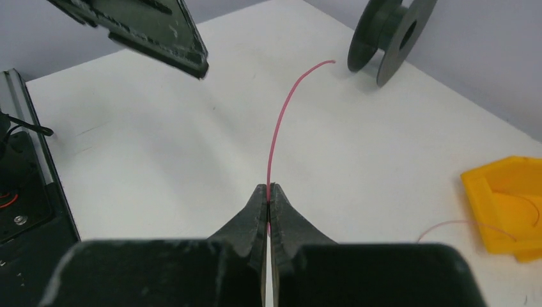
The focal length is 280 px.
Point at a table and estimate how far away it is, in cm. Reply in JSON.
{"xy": [160, 159], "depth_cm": 45.4}
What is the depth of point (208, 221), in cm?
39.1
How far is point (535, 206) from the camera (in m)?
0.404
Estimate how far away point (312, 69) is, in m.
0.599
